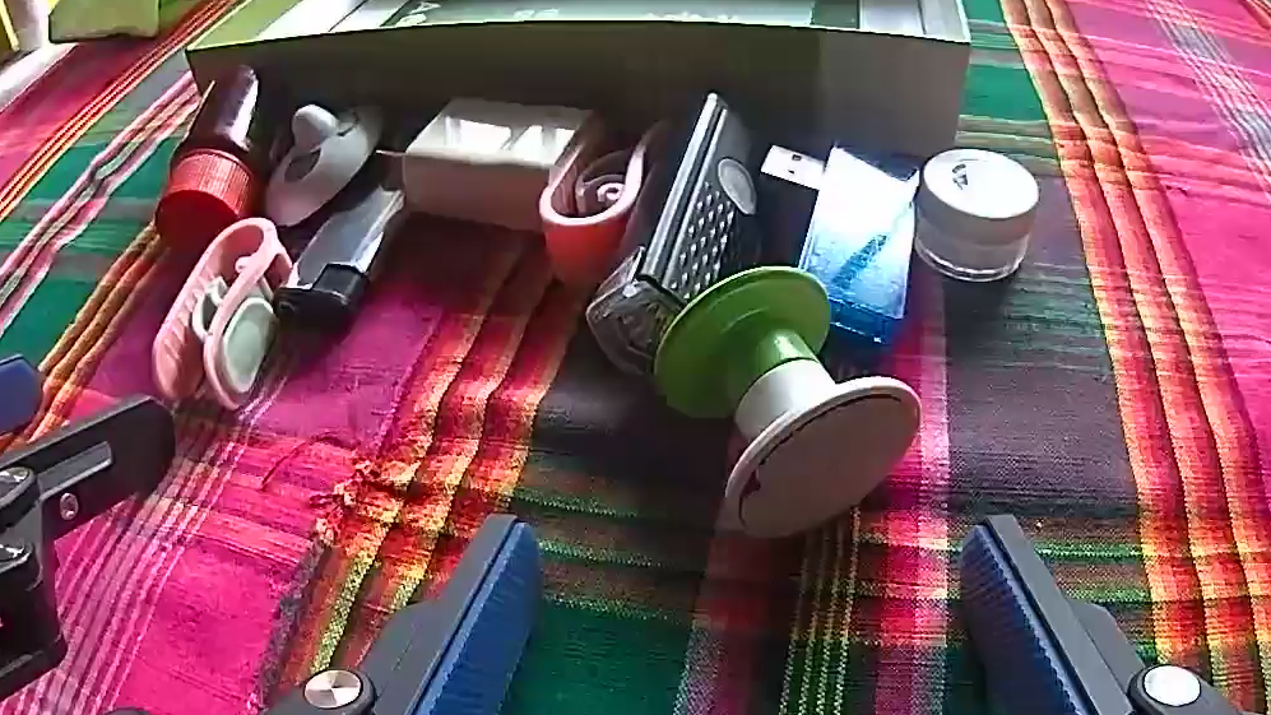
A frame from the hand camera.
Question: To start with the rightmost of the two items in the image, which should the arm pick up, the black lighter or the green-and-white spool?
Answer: the green-and-white spool

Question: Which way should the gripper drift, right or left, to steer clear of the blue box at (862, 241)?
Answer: left

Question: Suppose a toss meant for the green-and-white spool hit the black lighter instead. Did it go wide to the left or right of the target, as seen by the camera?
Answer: left

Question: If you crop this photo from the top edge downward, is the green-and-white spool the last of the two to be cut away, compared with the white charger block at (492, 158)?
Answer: yes

